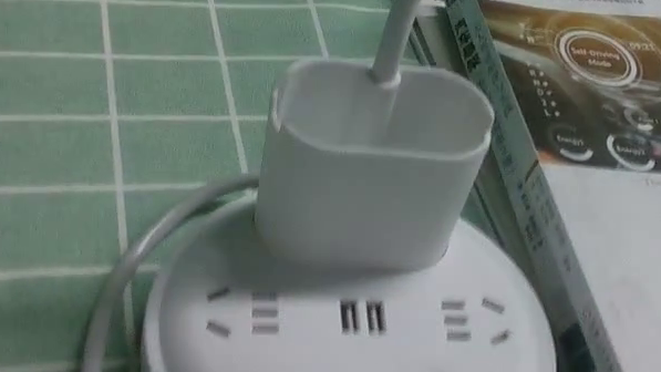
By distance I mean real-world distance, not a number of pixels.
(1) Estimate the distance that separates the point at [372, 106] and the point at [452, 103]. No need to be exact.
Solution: 3 cm
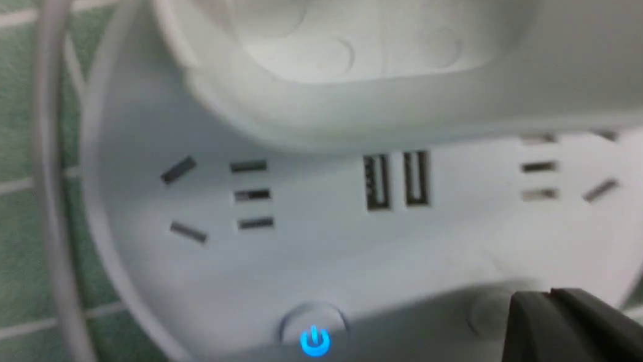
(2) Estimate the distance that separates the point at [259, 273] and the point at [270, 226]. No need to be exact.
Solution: 1 cm
